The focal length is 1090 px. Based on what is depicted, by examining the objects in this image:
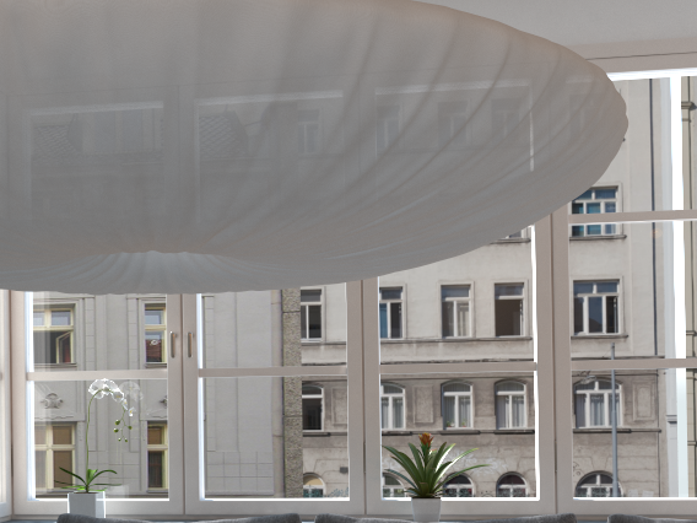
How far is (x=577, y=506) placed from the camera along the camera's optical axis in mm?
3935

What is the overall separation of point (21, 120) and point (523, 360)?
57376 mm

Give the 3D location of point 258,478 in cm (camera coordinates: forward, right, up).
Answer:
(5929, -496, -1199)

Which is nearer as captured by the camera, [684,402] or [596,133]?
[596,133]

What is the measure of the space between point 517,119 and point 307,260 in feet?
1.48

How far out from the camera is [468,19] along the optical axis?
48.3 inches

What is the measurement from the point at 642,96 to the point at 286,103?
191 feet

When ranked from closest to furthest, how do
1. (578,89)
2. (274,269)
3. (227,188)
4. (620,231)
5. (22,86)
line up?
(22,86), (227,188), (578,89), (274,269), (620,231)

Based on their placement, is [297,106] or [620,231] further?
[620,231]

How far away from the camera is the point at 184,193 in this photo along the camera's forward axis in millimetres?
1293

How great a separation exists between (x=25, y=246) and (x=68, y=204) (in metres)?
0.20

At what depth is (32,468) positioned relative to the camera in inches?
1548

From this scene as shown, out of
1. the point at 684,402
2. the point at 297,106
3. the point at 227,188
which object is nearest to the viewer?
the point at 297,106

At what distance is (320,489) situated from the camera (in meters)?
59.4

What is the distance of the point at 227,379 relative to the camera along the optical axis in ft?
199

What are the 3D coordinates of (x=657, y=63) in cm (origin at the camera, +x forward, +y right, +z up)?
(413, 109, 69)

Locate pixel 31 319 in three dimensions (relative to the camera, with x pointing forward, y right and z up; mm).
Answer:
(40292, -11993, -2144)

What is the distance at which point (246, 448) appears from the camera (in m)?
59.8

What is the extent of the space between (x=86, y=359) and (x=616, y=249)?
29.8 metres

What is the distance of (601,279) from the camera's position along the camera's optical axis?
186ft

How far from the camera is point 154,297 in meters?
62.2

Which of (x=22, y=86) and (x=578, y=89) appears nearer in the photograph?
(x=22, y=86)

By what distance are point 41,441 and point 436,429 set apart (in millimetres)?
22993
